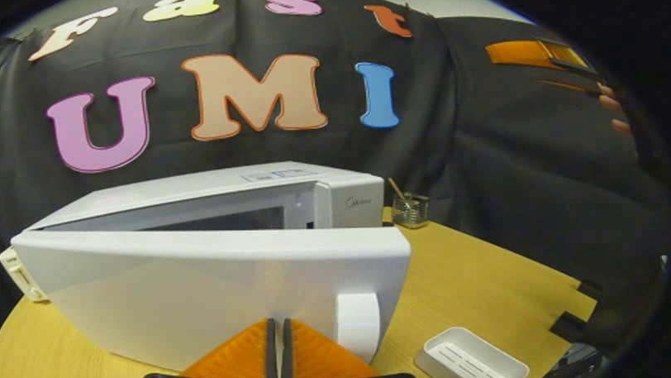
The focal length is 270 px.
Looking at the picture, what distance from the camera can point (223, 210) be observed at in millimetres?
239

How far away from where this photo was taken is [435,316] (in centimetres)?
33.2

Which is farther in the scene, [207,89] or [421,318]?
[207,89]

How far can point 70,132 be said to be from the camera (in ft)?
1.28

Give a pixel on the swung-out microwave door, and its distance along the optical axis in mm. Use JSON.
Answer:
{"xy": [212, 290], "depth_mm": 123}

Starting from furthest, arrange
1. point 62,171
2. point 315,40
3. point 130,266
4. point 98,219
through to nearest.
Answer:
point 315,40 > point 62,171 > point 98,219 > point 130,266

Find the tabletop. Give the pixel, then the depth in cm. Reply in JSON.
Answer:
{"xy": [485, 290], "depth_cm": 39.7}

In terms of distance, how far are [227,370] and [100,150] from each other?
67.9cm

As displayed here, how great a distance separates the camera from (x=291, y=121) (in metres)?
0.69

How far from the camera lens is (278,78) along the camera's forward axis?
63.4 cm

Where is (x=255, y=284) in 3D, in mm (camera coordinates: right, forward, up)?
(-41, 124, -56)

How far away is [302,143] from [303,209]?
465 mm

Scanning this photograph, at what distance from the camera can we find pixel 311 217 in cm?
29.5

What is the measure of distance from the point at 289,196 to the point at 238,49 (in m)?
0.55

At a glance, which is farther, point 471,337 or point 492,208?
point 492,208

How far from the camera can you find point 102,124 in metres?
0.44

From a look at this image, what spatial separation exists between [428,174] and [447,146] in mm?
152

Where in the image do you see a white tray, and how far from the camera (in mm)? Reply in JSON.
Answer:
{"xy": [471, 351], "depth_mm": 248}

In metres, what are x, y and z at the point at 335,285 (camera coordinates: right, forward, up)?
(0.002, 0.130, -0.057)

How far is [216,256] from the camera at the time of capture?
0.380 ft

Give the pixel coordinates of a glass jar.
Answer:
(410, 209)
